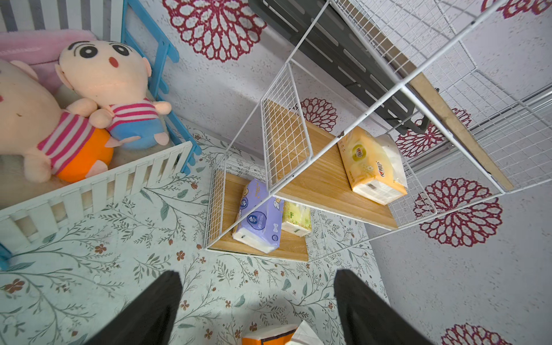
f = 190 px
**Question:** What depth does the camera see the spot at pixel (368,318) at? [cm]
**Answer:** The estimated depth of the spot at pixel (368,318) from the camera is 6.7cm.

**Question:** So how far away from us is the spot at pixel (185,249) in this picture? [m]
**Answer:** In camera coordinates, the spot at pixel (185,249) has a depth of 0.382m.

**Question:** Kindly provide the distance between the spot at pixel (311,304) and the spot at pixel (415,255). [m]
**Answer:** The straight-line distance between the spot at pixel (311,304) and the spot at pixel (415,255) is 0.460m.

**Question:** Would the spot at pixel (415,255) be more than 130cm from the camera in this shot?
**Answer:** No.

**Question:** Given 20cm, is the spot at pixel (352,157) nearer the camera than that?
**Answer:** No.

